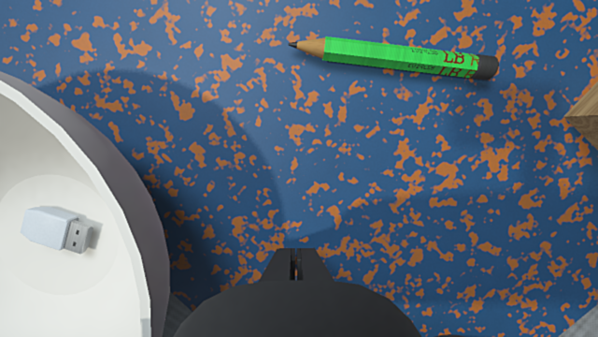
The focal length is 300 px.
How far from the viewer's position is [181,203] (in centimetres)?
15.3

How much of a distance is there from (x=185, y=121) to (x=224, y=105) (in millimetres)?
21

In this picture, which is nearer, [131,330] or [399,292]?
[131,330]

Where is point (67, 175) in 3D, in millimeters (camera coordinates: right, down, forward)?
(-112, 3, 147)

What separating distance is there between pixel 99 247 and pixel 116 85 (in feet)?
0.263

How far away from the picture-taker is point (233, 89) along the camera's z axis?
0.477 feet

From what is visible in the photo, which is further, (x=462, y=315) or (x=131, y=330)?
(x=462, y=315)

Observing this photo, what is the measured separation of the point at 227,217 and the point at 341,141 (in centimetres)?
6.8

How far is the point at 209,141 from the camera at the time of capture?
148 millimetres

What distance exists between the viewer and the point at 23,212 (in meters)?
0.149

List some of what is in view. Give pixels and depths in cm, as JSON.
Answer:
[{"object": "pencil", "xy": [401, 57], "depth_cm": 13.3}, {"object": "plug", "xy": [56, 229], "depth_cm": 14.2}]

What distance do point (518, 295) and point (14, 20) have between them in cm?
28.2

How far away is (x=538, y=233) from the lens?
0.153 meters

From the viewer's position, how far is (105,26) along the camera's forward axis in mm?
142

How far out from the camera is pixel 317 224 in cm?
15.3

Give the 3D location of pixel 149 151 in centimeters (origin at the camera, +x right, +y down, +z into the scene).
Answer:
(-7.3, -0.9, 14.9)

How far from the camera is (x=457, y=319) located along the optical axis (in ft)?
0.523
